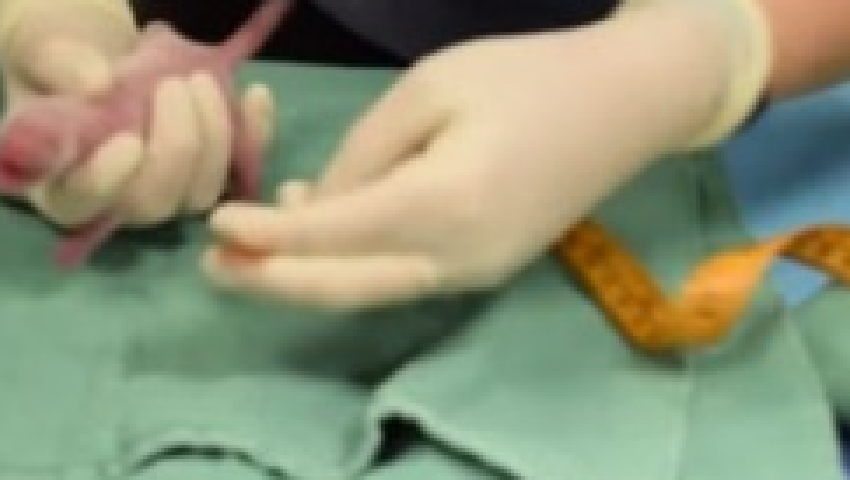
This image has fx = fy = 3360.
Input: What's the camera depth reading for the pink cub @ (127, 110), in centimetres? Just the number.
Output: 117.5
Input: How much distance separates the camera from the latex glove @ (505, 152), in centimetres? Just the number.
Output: 111.9
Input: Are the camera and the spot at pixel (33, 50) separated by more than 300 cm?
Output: no
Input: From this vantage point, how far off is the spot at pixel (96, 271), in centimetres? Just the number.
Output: 119.2
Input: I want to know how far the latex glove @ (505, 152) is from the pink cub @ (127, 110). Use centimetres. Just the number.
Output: 13.9
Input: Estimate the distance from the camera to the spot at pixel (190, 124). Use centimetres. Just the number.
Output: 117.6
